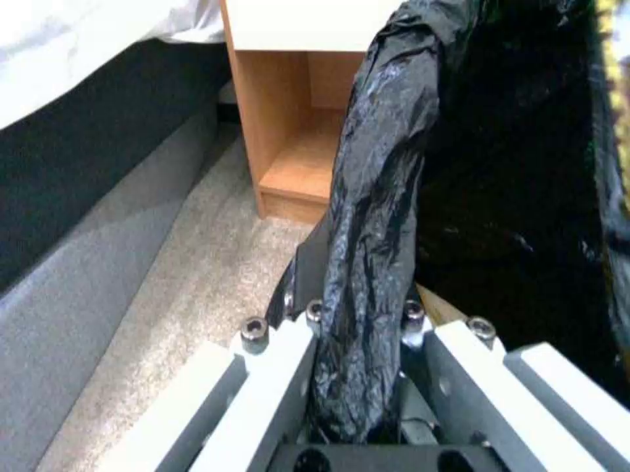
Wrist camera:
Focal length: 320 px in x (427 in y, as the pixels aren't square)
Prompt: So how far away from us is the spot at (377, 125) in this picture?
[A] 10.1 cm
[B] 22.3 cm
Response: [A] 10.1 cm

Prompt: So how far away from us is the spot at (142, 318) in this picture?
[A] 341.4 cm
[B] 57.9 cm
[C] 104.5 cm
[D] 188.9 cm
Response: [B] 57.9 cm

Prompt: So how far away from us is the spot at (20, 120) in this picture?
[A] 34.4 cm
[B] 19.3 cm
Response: [A] 34.4 cm

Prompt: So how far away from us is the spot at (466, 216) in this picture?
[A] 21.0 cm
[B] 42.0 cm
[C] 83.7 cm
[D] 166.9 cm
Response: [A] 21.0 cm

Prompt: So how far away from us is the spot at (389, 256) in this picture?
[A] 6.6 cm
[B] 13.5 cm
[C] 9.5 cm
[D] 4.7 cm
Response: [C] 9.5 cm

